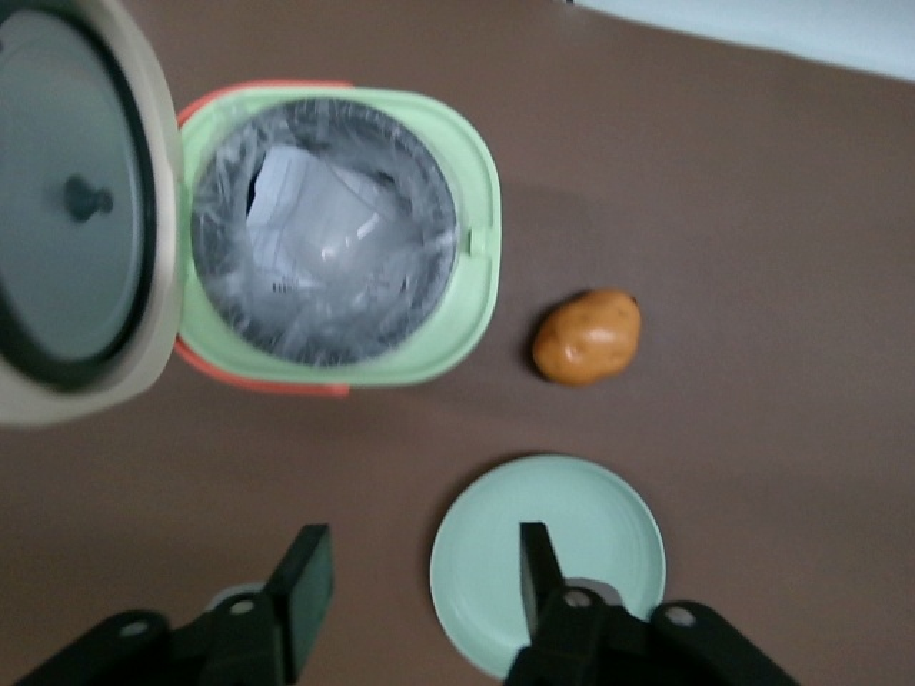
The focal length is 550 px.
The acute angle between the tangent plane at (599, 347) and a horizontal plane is 7°.
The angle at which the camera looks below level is 87°.
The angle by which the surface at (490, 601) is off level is 2°.
